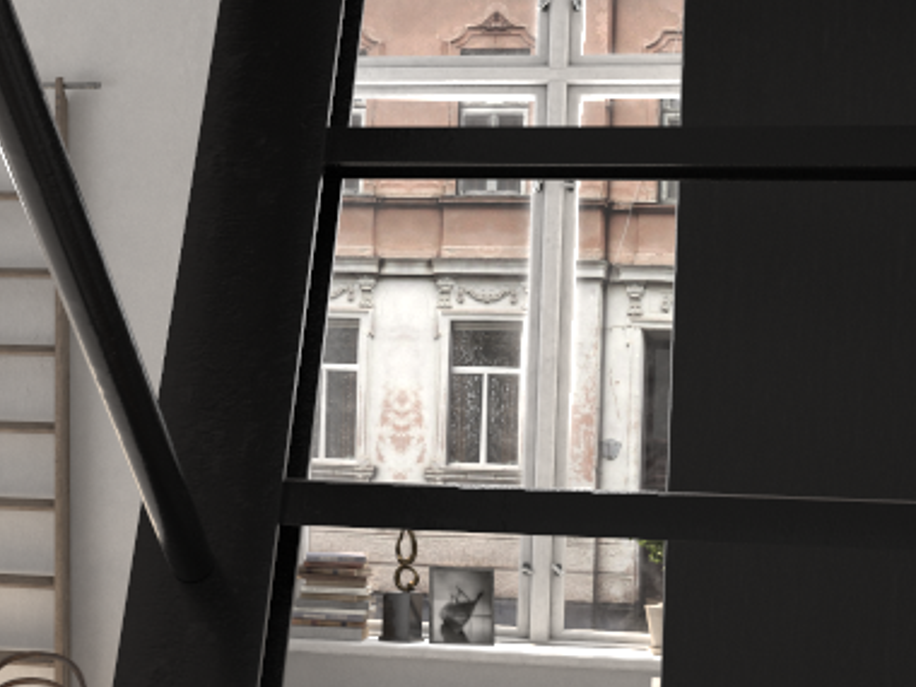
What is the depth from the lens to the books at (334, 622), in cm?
726.3
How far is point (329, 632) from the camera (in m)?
7.244
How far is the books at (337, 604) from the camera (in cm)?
727.6
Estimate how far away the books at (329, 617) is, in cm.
726.3
